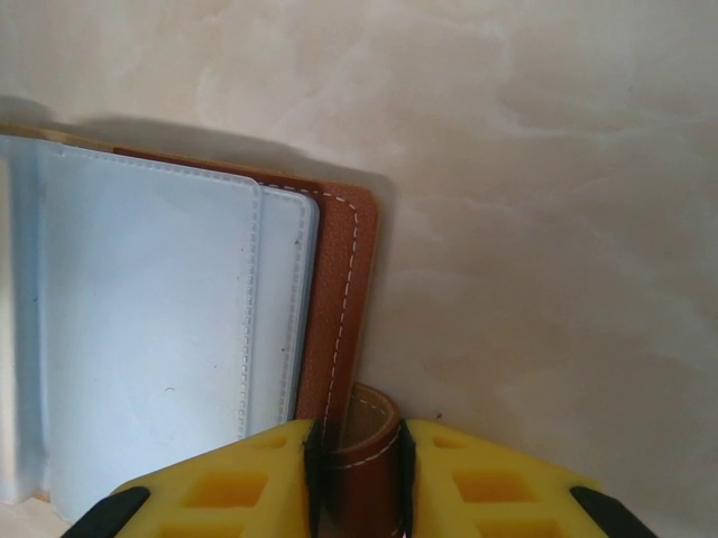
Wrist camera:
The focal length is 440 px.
In the actual world, pixel (332, 506) is how far from pixel (323, 26)?
(A) 0.067 m
(B) 0.094 m
B
I'd like the distance from the camera to pixel (44, 176).
(A) 0.098 m
(B) 0.046 m
A
Report the depth value at pixel (567, 498).
(A) 0.060 m
(B) 0.029 m
A
depth from camera for pixel (332, 506)
(A) 0.090 m
(B) 0.153 m
(C) 0.260 m
(D) 0.053 m
A
